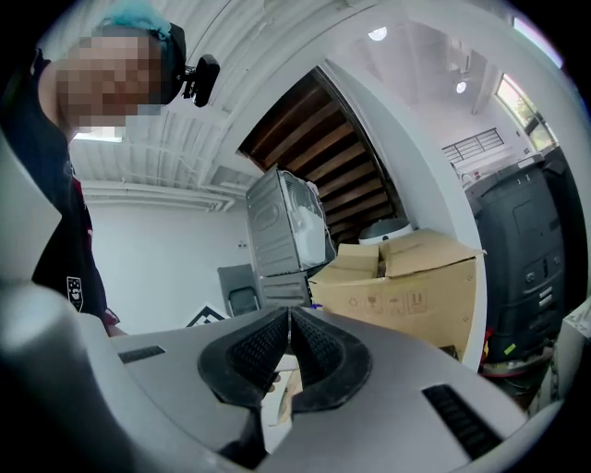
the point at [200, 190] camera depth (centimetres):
207
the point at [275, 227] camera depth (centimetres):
103
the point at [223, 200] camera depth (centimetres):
229
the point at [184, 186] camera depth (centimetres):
198
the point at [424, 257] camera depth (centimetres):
31
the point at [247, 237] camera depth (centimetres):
281
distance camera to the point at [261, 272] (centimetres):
114
